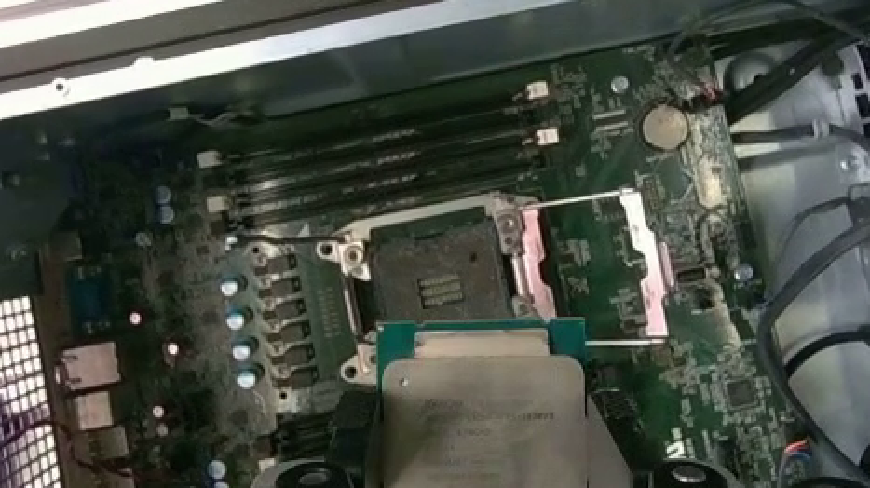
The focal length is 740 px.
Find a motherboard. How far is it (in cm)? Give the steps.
Location: (233, 261)
Endpoints: (65, 320), (754, 268)
Span in the image = √((754 − 65)² + (320 − 268)²) = 691 px
Physical span ≈ 30.6 cm
Distance from the camera = focal length × physical span / span in the image = 740 × 30.6 / 691 = 32.8 cm
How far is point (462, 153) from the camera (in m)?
0.335
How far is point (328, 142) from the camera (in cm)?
33.8
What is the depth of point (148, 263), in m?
0.336
